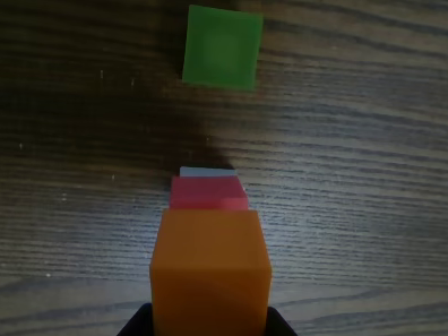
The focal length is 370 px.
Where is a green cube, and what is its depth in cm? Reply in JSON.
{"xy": [221, 45], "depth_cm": 12.8}
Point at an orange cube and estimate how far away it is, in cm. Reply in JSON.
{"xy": [210, 276], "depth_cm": 8.0}
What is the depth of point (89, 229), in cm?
17.6
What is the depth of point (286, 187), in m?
0.175
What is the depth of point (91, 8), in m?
0.147
